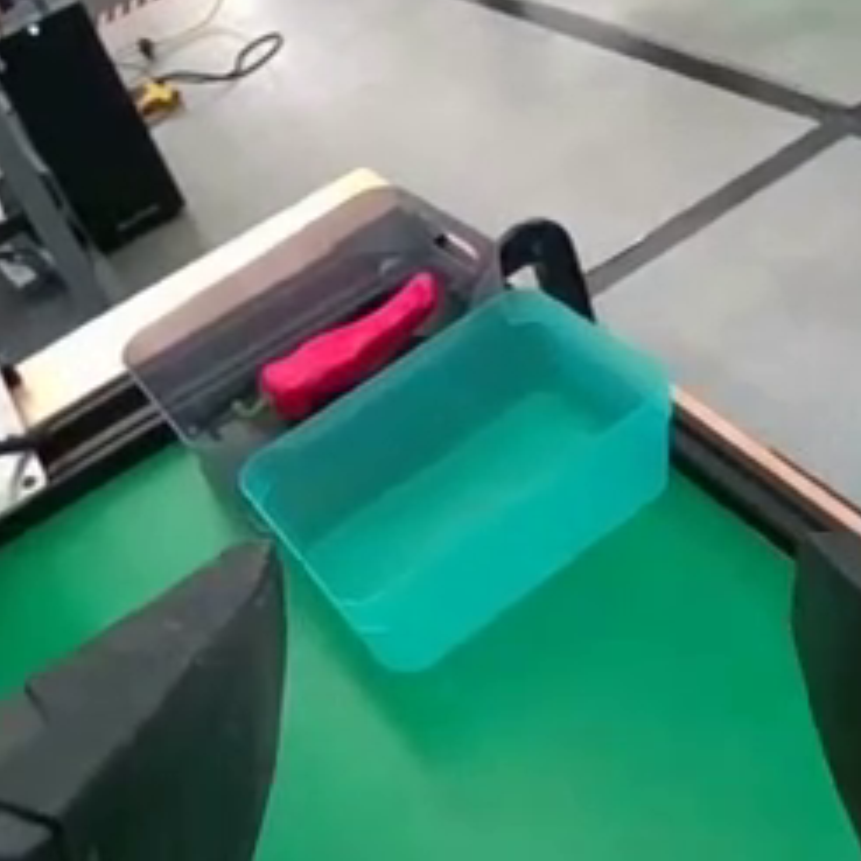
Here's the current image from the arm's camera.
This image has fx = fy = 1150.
Q: Report x, y, z in cm for the red pepper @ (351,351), relative to the camera, with axes x right, y down, z forward.
A: -3.4, -2.9, 67.9
